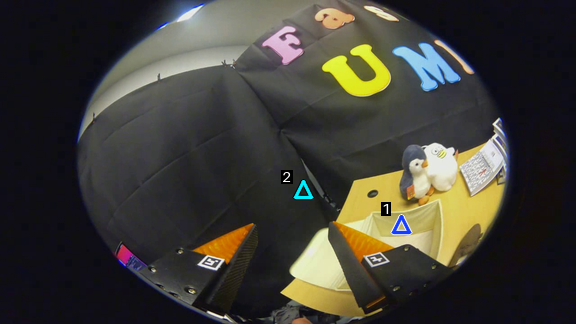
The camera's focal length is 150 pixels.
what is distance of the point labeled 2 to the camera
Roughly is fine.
92 cm
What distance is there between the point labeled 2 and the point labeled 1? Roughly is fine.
68 cm
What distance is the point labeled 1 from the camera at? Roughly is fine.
27 cm
